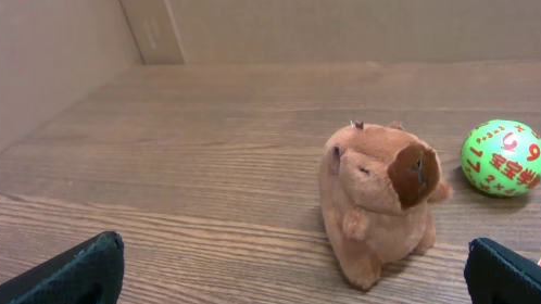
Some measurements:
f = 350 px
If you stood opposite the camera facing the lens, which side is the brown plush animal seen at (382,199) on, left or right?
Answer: left
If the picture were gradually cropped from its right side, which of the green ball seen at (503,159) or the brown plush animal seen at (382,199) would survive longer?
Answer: the brown plush animal
